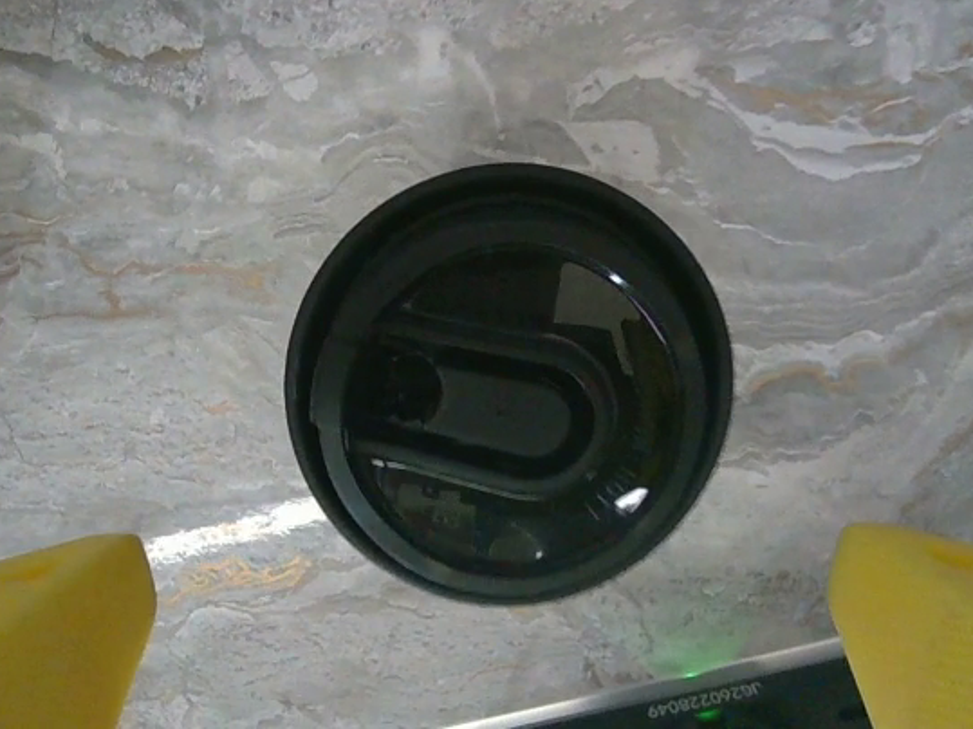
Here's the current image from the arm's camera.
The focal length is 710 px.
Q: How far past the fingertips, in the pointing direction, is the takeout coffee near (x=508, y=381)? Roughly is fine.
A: 4 cm.
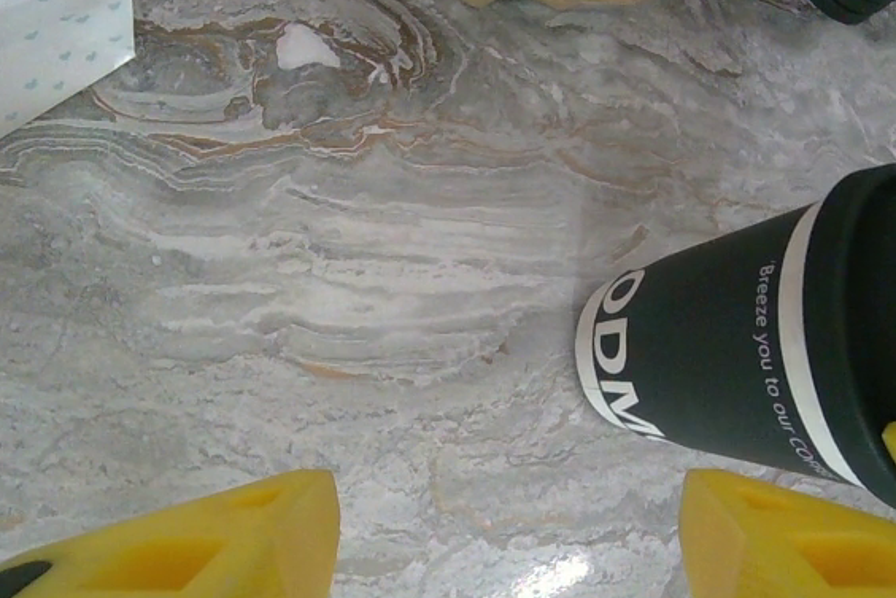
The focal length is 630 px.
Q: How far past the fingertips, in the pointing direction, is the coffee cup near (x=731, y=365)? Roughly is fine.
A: 7 cm.
